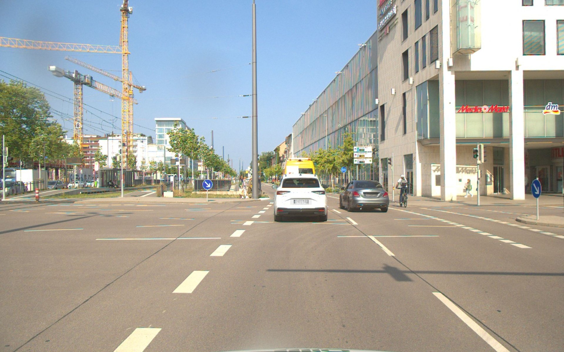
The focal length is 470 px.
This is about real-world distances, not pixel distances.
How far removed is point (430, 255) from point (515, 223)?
7.32m

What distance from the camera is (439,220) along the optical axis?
53.6 ft

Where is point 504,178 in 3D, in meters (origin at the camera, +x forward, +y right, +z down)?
(44.14, 20.26, 0.48)

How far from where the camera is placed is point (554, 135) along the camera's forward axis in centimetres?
3866

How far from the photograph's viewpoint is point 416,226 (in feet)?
46.6

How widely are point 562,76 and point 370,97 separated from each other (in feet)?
72.7

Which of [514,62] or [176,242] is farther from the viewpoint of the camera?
[514,62]

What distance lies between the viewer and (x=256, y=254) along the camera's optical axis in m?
9.34

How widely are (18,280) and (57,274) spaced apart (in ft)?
2.05

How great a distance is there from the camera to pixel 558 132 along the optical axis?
38.6 m

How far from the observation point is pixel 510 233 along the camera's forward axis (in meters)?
12.6

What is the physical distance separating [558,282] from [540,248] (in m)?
3.44

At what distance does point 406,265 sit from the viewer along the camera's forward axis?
8.19m

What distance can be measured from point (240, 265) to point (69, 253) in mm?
3523

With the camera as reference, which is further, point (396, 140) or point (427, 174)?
point (396, 140)

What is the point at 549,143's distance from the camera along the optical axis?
4114cm

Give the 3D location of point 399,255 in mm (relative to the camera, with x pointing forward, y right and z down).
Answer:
(9169, 2172, 1528)

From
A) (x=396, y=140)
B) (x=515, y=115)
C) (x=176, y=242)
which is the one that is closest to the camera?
(x=176, y=242)

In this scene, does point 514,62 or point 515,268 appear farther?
point 514,62

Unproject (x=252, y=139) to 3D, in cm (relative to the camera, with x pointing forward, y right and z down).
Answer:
(3536, -252, -241)

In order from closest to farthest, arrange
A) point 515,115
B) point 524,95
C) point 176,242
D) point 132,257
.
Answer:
point 132,257 → point 176,242 → point 515,115 → point 524,95

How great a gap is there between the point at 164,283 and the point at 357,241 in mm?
5431

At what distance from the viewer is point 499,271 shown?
7801 mm
